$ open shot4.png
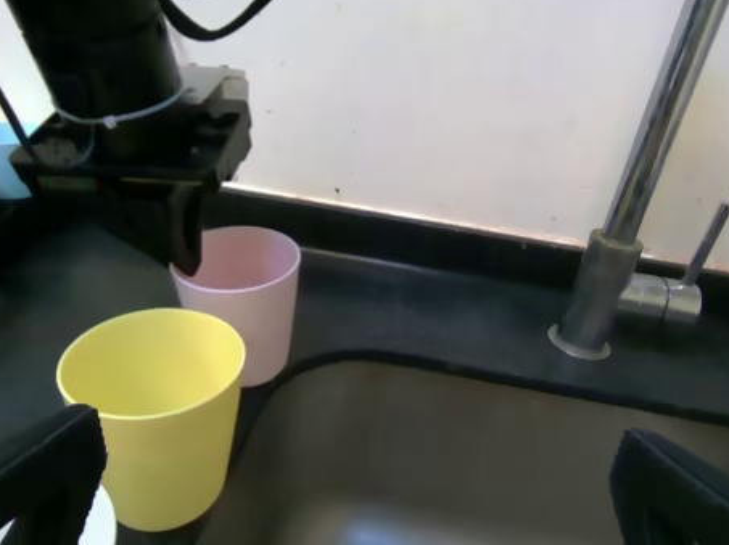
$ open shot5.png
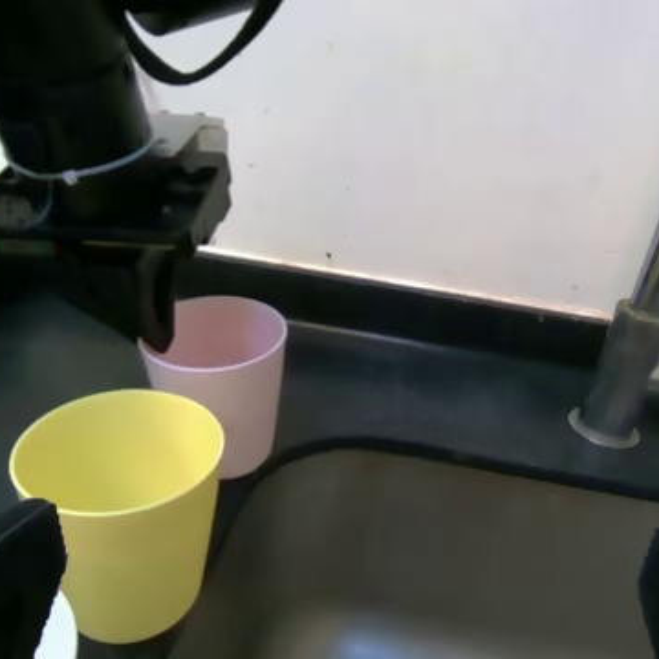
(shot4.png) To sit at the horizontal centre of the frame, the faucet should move left.
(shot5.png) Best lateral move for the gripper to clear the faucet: left.
